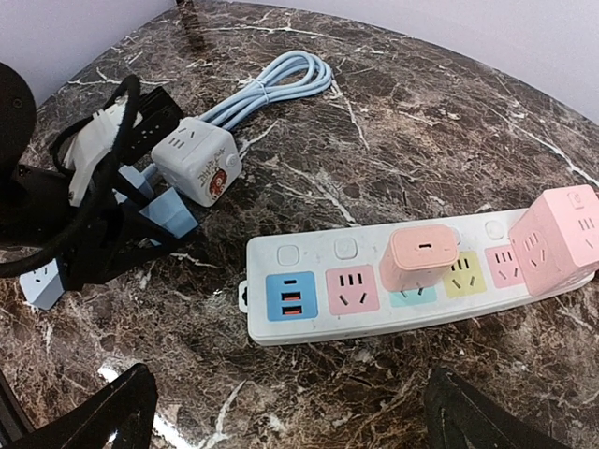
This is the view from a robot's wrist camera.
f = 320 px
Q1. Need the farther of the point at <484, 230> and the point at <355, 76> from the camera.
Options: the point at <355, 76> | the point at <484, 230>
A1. the point at <355, 76>

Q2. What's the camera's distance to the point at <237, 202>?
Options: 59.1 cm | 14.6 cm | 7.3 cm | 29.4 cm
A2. 29.4 cm

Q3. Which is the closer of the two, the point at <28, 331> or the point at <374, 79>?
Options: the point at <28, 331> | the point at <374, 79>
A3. the point at <28, 331>

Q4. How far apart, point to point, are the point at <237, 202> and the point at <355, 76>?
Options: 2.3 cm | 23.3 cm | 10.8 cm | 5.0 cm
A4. 23.3 cm

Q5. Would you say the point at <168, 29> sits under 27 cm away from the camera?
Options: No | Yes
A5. No

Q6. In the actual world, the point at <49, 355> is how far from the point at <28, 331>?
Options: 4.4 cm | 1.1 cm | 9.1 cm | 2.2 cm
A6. 4.4 cm

